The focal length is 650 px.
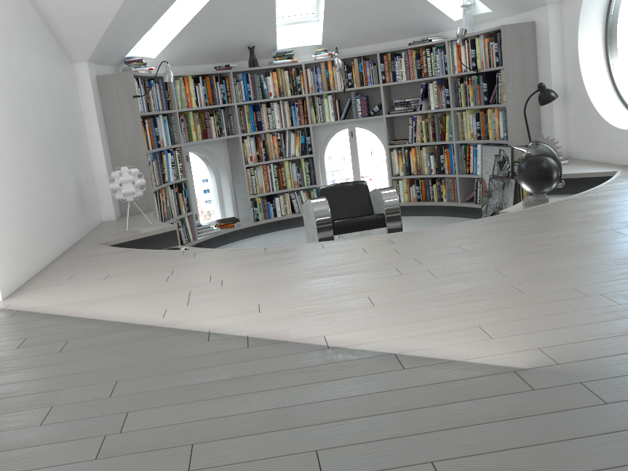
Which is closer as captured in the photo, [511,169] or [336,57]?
[511,169]

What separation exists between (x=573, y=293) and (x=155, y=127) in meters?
5.19

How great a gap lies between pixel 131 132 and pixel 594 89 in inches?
171

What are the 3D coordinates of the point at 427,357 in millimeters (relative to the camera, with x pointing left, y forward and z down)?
(-364, 2094, 393)

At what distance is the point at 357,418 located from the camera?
1.75 m

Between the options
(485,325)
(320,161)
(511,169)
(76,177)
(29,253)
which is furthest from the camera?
(320,161)

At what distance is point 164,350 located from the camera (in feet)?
8.02

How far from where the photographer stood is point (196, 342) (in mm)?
2489

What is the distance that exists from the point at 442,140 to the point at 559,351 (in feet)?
19.4

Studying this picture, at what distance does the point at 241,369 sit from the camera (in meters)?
2.18

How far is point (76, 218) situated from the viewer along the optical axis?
5.21m

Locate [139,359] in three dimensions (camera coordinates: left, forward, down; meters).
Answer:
(0.65, 2.38, 0.46)

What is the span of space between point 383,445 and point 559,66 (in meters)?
5.59

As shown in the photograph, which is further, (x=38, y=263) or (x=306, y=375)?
(x=38, y=263)

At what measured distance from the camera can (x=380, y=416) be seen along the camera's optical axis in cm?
175

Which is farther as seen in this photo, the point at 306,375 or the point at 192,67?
the point at 192,67

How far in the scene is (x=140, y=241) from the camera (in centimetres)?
515

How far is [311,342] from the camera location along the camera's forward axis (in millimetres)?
2347

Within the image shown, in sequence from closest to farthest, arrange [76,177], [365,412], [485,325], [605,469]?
1. [605,469]
2. [365,412]
3. [485,325]
4. [76,177]

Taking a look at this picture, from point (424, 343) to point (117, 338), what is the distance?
1262 millimetres

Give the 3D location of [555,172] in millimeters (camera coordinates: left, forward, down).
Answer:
(-1837, 4966, -477)

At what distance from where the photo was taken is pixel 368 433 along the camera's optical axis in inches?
65.8

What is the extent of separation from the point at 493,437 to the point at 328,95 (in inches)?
282
